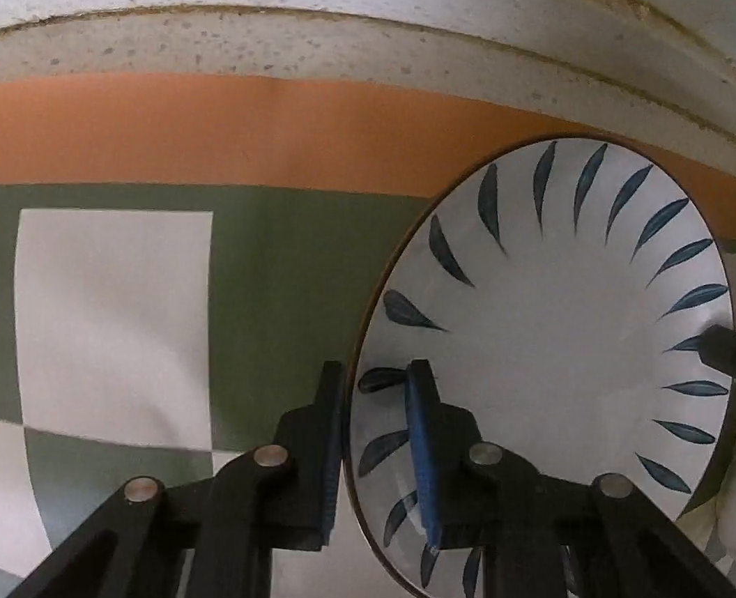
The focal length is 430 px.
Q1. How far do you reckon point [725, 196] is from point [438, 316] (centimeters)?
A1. 21.9 centimeters

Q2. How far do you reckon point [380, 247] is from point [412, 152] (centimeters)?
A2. 3.7 centimeters

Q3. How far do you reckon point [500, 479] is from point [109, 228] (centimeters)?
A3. 13.8 centimeters

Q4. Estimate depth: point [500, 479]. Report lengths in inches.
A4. 2.8 inches

